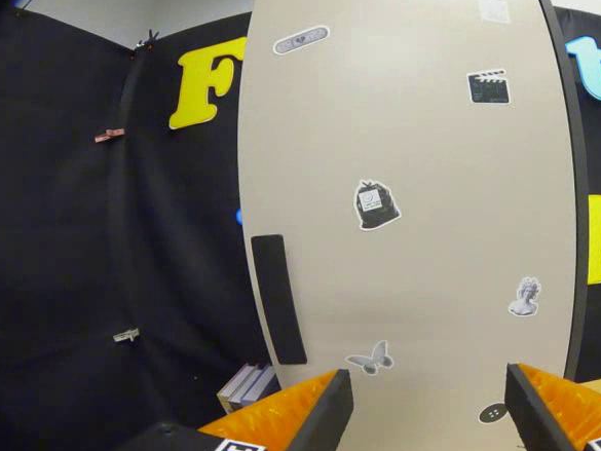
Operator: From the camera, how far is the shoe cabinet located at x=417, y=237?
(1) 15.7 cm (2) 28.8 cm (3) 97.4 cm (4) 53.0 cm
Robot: 2
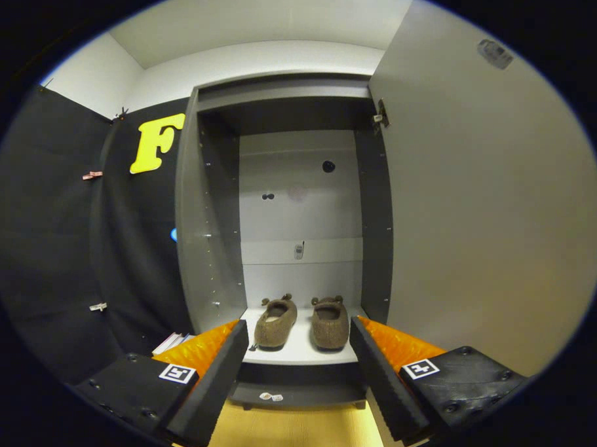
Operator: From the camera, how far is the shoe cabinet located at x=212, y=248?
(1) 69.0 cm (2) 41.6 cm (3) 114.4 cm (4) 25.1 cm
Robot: 2
